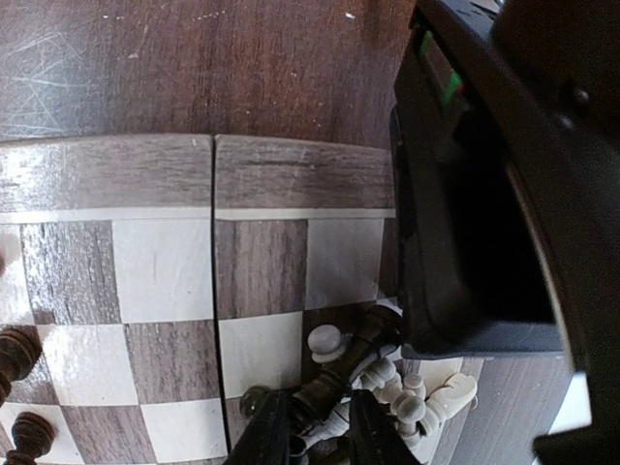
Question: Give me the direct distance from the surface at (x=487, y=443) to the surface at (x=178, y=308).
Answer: 0.326 meters

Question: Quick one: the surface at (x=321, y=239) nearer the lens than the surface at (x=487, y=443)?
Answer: Yes

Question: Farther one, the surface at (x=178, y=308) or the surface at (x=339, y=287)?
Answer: The surface at (x=339, y=287)

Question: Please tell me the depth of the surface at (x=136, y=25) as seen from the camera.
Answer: 0.090 meters

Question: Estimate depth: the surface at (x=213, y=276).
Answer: 0.093 meters

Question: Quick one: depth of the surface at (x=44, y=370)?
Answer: 0.073 meters

